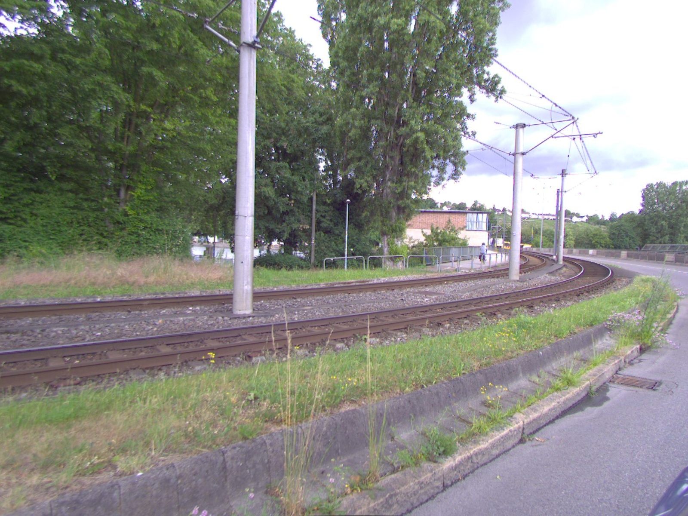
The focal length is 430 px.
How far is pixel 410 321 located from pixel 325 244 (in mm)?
18778

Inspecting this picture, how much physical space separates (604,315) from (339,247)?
19217mm

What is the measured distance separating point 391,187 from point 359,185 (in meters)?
4.59

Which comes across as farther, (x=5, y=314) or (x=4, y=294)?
(x=4, y=294)

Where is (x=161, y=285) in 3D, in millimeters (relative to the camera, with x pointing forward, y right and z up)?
(12871, -5384, -778)

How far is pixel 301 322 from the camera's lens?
26.8 ft

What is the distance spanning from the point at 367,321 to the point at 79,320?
16.7 ft

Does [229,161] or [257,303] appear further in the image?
[229,161]

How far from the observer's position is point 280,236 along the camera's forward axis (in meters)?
27.2

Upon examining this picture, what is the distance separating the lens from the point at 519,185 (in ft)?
59.2

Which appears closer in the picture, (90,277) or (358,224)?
(90,277)

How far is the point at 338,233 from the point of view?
27364mm

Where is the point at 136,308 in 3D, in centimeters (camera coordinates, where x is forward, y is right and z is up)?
(897, -426, -99)

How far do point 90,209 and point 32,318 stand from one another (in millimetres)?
9297

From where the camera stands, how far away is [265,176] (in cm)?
2535

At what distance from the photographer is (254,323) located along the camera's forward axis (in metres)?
7.44

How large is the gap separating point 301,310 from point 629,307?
23.3 ft

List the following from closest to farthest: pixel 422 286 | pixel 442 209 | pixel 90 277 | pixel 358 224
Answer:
pixel 90 277 → pixel 422 286 → pixel 358 224 → pixel 442 209

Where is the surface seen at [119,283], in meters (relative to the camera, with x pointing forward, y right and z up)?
(12.35, -6.35, -0.69)

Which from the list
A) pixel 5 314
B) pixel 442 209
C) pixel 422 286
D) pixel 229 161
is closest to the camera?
pixel 5 314

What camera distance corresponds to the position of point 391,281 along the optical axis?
1669 centimetres

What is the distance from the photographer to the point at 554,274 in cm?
2230

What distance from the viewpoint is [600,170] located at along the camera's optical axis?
29.9 m
